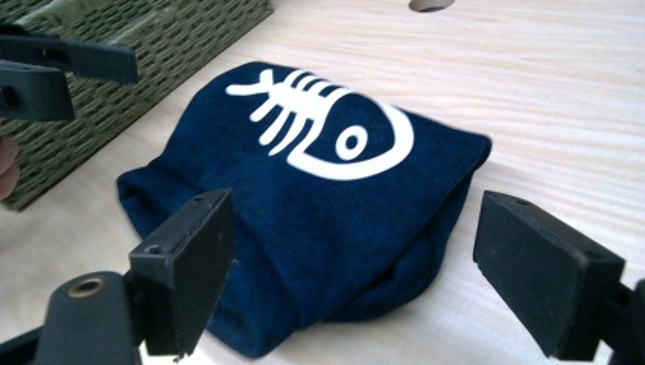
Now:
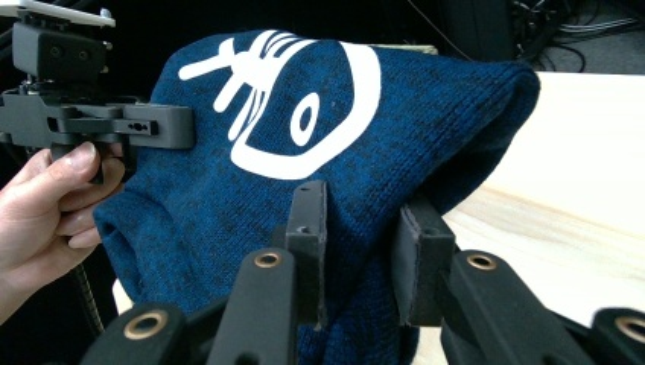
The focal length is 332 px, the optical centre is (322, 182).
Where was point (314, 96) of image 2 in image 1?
moved
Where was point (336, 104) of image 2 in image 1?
moved
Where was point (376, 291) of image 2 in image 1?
moved
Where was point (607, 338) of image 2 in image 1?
on the gripper
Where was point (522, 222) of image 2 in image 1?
[302, 60]
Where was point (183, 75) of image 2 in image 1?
moved
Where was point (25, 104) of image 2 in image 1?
out of view
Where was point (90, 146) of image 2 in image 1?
out of view
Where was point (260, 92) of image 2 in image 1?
moved
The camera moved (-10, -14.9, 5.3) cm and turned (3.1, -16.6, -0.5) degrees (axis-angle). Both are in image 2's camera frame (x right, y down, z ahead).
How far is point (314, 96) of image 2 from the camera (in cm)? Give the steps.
Same point in image 1: it moved, so can't triangulate
Depth ≈ 11.3 cm
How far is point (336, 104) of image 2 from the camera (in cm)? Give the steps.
Same point in image 1: it moved, so can't triangulate
Depth ≈ 10.1 cm
